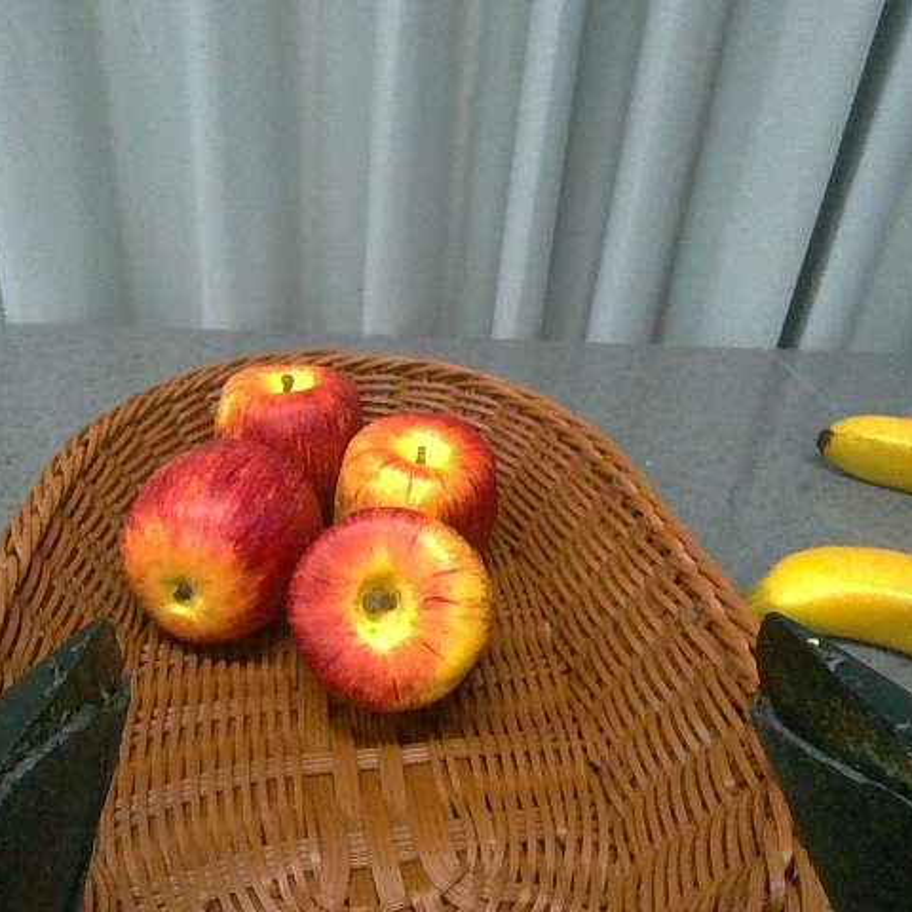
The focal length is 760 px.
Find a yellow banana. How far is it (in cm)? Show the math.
Location: (895, 599)
Edges: (854, 638), (882, 549)
Size in the image = √((882 - 854)² + (638 - 549)²) = 93 px
True size ≈ 4.0 cm
Depth = focal length × true size / size in the image = 760 × 4.0 / 93 = 32.7 cm
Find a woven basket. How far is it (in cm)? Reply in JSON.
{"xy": [588, 774], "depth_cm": 24.7}
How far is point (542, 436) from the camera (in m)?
0.353
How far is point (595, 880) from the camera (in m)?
0.216
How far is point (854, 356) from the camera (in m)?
0.634
